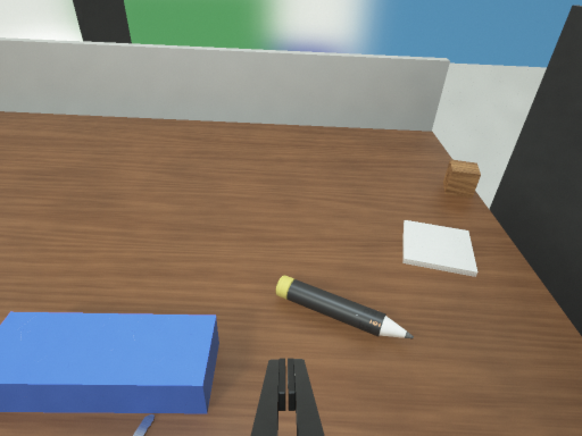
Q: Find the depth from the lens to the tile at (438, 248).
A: That's 37.7 cm.
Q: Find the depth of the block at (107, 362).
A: That's 23.2 cm.
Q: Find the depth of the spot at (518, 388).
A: That's 26.2 cm.
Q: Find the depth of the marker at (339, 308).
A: That's 29.4 cm.
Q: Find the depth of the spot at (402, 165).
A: That's 53.8 cm.
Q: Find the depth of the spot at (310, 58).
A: That's 61.9 cm.
